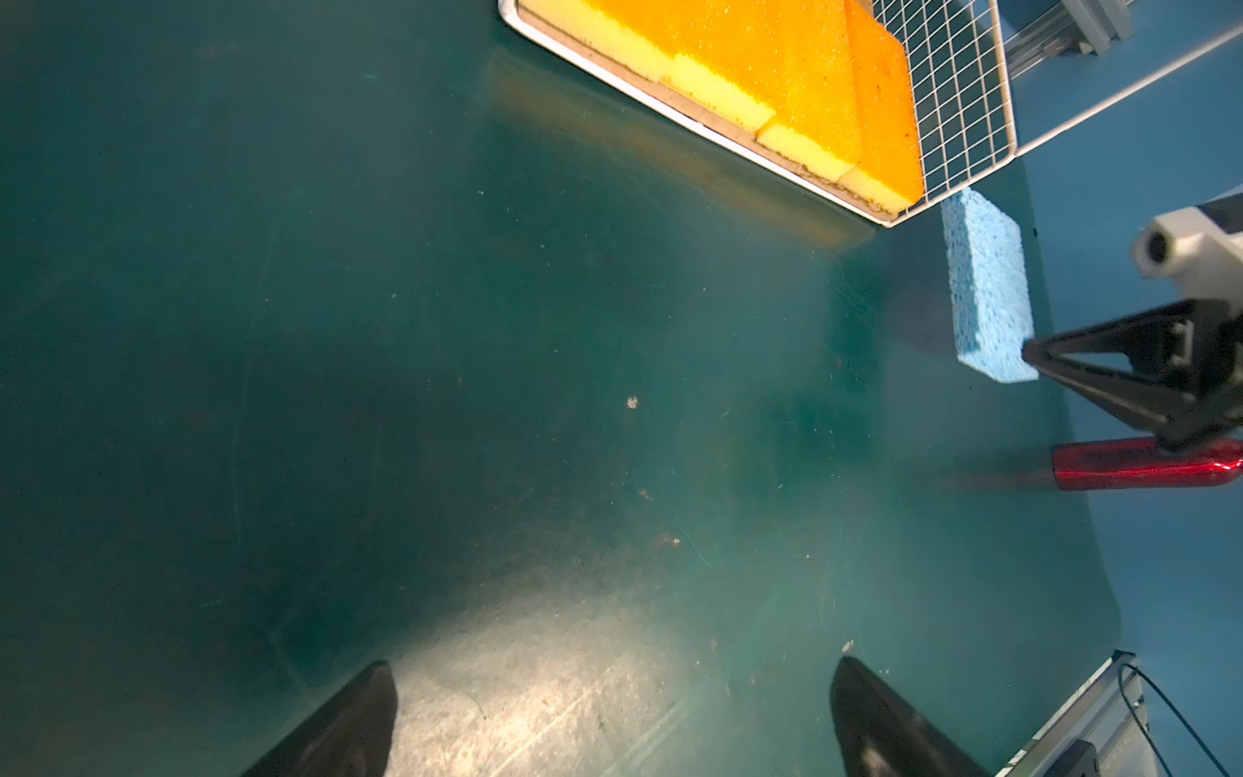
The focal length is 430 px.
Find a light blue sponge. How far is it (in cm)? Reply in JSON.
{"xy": [990, 298], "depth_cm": 29.7}
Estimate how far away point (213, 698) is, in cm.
11.4
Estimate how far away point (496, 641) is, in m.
0.152
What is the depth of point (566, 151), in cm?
19.1
